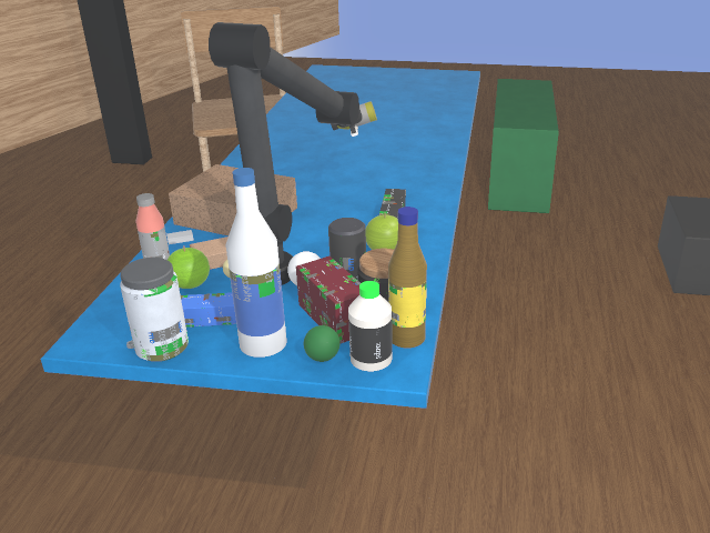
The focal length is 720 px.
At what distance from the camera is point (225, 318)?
1235 mm

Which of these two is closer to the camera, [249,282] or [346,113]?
[249,282]

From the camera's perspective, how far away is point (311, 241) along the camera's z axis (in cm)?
149.1

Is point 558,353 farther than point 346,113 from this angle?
Yes

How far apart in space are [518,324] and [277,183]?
1274 millimetres

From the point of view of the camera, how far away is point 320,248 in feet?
4.807

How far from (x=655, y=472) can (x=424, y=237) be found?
3.284 feet

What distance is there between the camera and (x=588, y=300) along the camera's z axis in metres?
2.645

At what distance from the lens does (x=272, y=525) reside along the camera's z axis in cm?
182.3

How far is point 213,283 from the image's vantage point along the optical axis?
136.0cm

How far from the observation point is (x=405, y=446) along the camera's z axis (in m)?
2.037

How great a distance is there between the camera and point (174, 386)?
7.562 feet

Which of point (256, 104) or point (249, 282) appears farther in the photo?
point (256, 104)

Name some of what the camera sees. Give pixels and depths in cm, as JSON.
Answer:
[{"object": "bottle", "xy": [369, 329], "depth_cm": 108.0}, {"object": "jar", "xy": [153, 309], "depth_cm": 110.7}, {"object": "ball", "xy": [322, 343], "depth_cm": 111.1}, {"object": "box", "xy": [327, 293], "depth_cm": 116.6}]

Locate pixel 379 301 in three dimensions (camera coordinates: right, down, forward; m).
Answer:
(0.037, 0.052, 1.082)

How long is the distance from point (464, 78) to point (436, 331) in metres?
1.506

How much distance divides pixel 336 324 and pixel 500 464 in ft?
3.326

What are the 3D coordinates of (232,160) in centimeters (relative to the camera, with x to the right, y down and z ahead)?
(-31.4, -27.2, 188.2)
